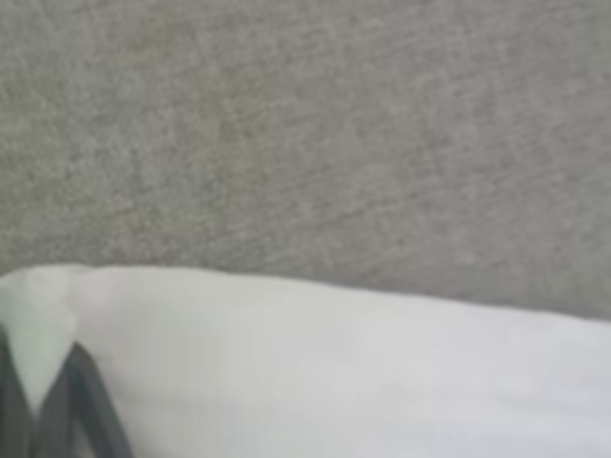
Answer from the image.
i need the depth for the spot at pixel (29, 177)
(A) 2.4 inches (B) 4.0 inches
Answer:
(B)
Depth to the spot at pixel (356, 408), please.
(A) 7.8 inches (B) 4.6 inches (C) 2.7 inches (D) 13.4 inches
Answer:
(B)
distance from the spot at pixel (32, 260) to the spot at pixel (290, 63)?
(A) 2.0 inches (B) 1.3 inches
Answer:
(A)
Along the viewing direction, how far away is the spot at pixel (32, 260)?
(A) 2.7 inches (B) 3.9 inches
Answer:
(B)
